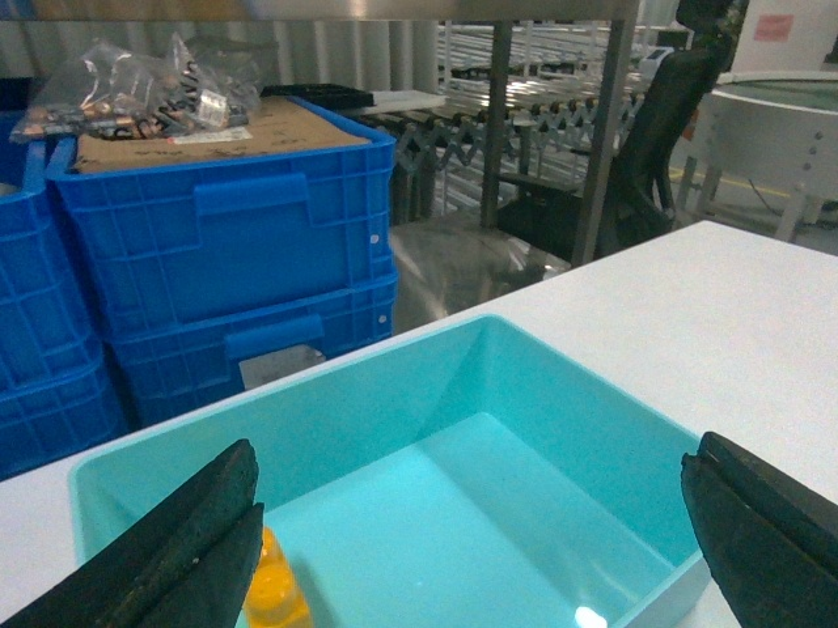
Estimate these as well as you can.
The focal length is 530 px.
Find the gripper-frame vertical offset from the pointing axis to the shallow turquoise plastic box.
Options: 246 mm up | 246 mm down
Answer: 246 mm down
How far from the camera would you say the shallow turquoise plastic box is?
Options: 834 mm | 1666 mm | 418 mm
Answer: 418 mm
